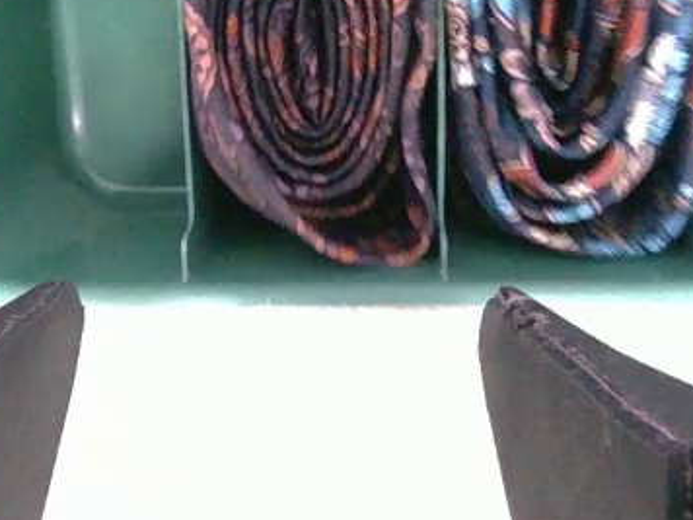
### The dark brown coil at pixel x=312, y=34 or the green tray at pixel x=59, y=209: which one is farther away from the camera? Answer in a sentence.
Between the green tray at pixel x=59, y=209 and the dark brown coil at pixel x=312, y=34, the one that lies farther from the camera is the green tray.

### Would the point at x=242, y=244 be farther from the viewpoint than the point at x=164, y=446? Yes or no?
No

### I'm trying to tell which is farther from the camera, the point at x=596, y=511 or the point at x=259, y=421. Answer in a sentence.
Depth comparison of the point at x=596, y=511 and the point at x=259, y=421: the farther is the point at x=259, y=421.

### What's the z-distance of the point at x=197, y=285 from the camera? Answer in a sentence.
Seen from the camera, the point at x=197, y=285 lies at a depth of 7.4 in.

### Tell me the distance from the viewpoint to the point at x=363, y=456. Answer in a sentence.
Relative to the camera, the point at x=363, y=456 sits at a depth of 11.4 in.

### What depth would a depth sensor at the camera report for the point at x=647, y=263? Answer in a sentence.
Looking through the camera, the point at x=647, y=263 is about 7.6 in away.

